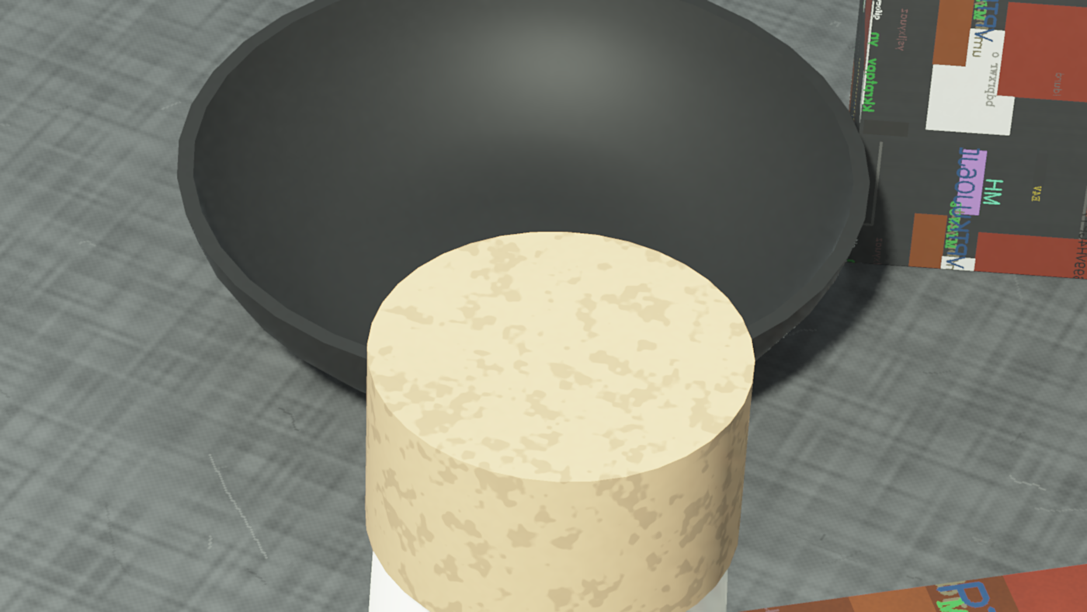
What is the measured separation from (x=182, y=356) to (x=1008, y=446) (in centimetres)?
15.5

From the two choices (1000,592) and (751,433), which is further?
(751,433)

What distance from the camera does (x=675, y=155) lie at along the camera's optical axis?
2.712 ft

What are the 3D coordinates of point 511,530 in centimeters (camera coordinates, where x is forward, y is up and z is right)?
(31.9, -1.7, -0.2)

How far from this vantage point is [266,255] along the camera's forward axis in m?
0.794

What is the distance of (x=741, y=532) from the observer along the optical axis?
0.758m

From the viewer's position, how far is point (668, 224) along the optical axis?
2.687 feet

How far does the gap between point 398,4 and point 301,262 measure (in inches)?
2.42

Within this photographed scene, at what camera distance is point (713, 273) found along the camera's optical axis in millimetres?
806

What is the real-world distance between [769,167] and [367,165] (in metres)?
0.078

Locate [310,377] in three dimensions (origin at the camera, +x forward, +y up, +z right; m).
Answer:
(0.786, -0.013, -0.043)

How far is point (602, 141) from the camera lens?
832 millimetres

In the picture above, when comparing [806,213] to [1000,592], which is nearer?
[1000,592]

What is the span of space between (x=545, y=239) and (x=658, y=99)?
1.625 ft

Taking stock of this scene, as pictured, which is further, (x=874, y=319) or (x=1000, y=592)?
(x=874, y=319)

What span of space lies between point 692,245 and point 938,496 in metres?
0.079

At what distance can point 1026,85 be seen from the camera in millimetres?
788

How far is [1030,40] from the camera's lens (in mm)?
781

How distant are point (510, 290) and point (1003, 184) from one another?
1.573 ft

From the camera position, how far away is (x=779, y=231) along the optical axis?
803 mm

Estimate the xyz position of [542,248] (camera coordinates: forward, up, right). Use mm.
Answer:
(337, 5, 0)
